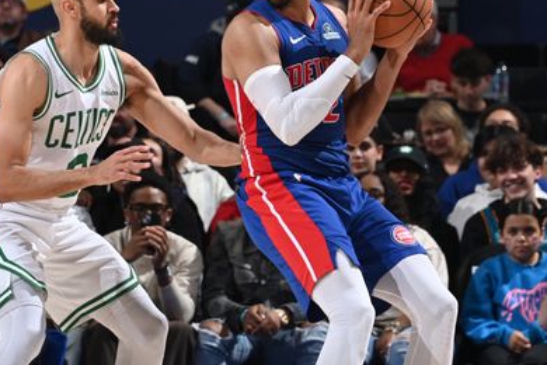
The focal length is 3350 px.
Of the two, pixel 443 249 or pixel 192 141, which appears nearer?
pixel 192 141

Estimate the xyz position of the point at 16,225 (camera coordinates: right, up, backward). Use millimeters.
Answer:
(-888, -148, -11556)

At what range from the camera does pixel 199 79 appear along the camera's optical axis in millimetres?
21204

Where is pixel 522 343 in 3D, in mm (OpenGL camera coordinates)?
(1183, -763, -15927)

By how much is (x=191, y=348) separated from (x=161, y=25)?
7.54 m

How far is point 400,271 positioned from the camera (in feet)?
36.7

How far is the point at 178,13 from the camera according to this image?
76.7ft

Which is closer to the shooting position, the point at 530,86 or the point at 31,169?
the point at 31,169

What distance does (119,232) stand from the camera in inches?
662

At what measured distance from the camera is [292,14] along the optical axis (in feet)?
38.0

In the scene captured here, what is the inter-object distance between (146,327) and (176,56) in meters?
11.9

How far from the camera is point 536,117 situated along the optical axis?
71.3 feet

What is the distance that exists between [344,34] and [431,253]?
462 cm

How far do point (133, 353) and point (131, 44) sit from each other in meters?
11.7

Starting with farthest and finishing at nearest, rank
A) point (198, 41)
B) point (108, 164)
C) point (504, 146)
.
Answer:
point (198, 41)
point (504, 146)
point (108, 164)

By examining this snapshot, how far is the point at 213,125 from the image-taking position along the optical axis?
20.6 m

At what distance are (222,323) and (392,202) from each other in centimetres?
106

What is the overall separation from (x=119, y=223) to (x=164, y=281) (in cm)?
158

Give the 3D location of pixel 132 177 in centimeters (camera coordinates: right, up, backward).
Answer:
(-45, 2, -1066)

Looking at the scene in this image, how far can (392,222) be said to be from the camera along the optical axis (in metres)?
11.5

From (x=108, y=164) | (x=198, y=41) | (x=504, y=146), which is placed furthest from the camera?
(x=198, y=41)

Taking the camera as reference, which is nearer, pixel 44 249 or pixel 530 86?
pixel 44 249

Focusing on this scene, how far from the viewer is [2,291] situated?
11.3 metres
